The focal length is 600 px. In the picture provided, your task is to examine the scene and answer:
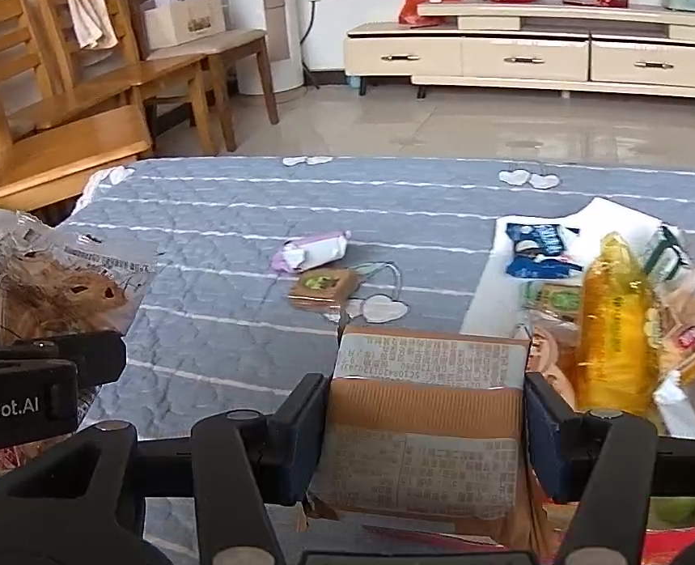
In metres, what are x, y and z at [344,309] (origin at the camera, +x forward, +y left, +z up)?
(0.436, 0.003, -0.019)

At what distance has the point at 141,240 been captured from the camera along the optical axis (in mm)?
592

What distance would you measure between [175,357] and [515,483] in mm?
348

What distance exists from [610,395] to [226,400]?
22.9cm

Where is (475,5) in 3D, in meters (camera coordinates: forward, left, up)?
(2.316, -0.515, 1.167)

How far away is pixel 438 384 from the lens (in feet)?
0.374

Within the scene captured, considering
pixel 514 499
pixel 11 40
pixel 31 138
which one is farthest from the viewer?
pixel 11 40

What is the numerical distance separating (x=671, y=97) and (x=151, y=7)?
2.233m

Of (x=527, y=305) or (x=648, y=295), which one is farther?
(x=527, y=305)

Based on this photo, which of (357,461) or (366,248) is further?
(366,248)

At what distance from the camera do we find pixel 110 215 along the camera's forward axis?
654 mm

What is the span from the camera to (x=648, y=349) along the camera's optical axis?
10.43 inches

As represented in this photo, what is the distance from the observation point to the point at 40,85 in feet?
5.726

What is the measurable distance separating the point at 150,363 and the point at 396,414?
337mm

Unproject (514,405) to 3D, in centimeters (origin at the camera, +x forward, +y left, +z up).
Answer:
(10.9, -3.1, -2.4)

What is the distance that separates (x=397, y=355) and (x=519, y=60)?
2510 mm

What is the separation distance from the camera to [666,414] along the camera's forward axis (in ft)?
0.783

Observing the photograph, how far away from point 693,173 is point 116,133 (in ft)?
3.477

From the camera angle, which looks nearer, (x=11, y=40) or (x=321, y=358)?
(x=321, y=358)

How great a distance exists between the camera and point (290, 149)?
7.266 feet

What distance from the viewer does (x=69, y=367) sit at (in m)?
0.136

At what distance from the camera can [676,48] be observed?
206.4 centimetres

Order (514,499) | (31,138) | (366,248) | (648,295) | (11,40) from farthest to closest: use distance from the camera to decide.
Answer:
(11,40) > (31,138) > (366,248) > (648,295) > (514,499)
